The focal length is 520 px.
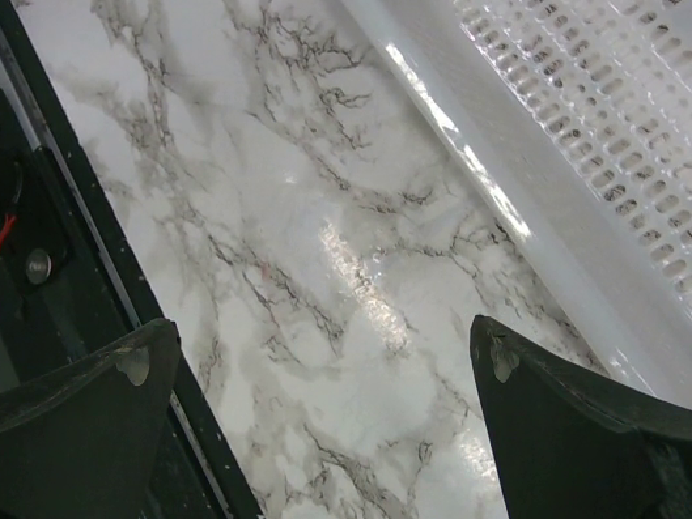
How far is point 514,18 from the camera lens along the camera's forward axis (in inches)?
11.72

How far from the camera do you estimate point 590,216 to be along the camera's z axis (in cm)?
27.7

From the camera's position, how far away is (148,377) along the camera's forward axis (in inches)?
4.91

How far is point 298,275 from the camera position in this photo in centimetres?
34.5

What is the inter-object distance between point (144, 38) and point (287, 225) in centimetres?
20.8

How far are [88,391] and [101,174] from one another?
373 mm

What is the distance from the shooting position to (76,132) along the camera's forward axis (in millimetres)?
437

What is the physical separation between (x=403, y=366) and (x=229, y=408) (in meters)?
0.132

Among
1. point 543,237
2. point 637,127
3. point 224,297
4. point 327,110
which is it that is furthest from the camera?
point 224,297

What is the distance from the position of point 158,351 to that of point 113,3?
0.409 m

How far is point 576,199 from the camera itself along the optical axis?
0.280 metres

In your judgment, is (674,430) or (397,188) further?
(397,188)

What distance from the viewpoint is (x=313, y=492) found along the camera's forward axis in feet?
1.089

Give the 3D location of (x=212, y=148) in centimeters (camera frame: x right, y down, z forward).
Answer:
(-9.9, -8.2, 37.9)

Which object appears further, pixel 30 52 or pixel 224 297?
pixel 30 52

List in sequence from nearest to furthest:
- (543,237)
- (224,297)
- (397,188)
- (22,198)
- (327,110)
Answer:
1. (543,237)
2. (397,188)
3. (327,110)
4. (224,297)
5. (22,198)

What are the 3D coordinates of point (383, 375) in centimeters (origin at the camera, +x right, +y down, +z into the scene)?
(2.3, 7.2, 31.8)

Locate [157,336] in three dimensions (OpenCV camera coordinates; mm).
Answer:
(-48, 20, 131)

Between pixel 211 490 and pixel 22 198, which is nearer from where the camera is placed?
pixel 211 490

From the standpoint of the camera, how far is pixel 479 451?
0.293 m

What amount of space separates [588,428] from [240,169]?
1.066ft

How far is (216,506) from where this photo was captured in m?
0.361

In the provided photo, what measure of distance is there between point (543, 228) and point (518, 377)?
0.105m
